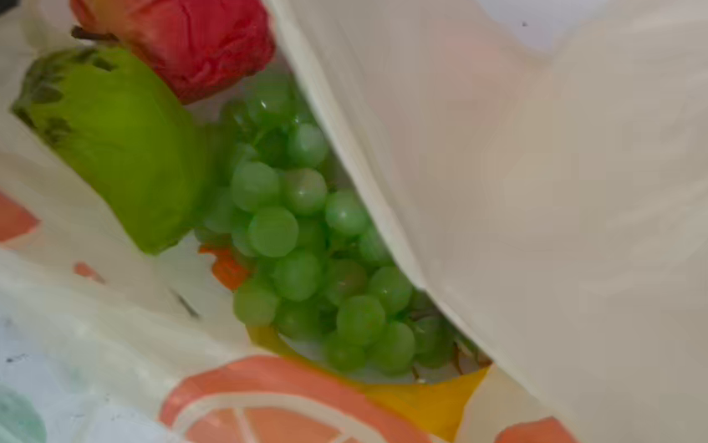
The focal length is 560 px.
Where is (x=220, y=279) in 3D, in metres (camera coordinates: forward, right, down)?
(0.275, -0.059, 0.026)

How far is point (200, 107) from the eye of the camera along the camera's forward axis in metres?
0.256

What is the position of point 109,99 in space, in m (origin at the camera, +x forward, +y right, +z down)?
(0.205, -0.077, -0.037)

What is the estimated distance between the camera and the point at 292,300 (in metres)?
0.226

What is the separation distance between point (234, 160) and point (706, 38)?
29.3cm

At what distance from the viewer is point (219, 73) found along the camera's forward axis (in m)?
0.244

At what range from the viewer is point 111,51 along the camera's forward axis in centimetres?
21.8

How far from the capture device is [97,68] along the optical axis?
0.210 m

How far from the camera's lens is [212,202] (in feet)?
0.782

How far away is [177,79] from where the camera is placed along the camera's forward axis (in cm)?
23.3

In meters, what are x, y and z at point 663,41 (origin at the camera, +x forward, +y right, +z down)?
(0.324, 0.191, -0.104)

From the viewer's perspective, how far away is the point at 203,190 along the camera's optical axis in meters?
0.230

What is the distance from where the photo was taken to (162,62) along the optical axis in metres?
0.229
